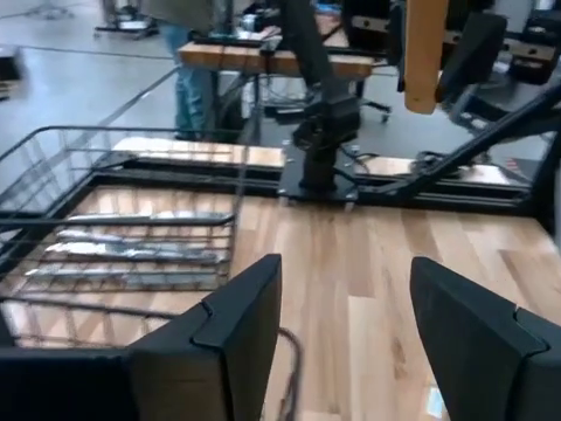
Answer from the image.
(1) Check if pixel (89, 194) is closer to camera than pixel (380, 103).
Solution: yes
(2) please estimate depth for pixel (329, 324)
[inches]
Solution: 16.5 inches
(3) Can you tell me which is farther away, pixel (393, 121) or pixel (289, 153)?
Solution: pixel (393, 121)
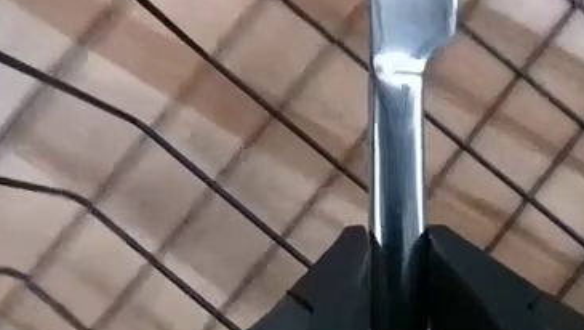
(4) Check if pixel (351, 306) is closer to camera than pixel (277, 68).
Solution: yes
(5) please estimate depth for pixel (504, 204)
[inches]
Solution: 6.1 inches
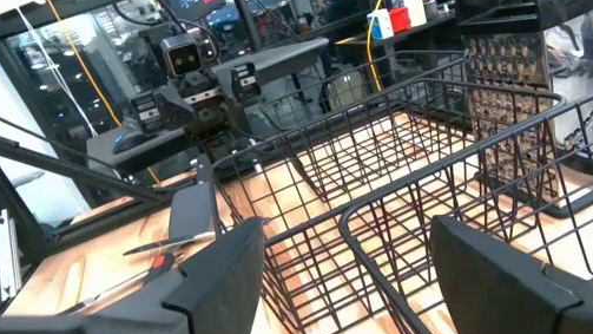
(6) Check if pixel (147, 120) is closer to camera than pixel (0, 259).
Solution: yes
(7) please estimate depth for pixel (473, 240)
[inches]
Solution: 3.3 inches
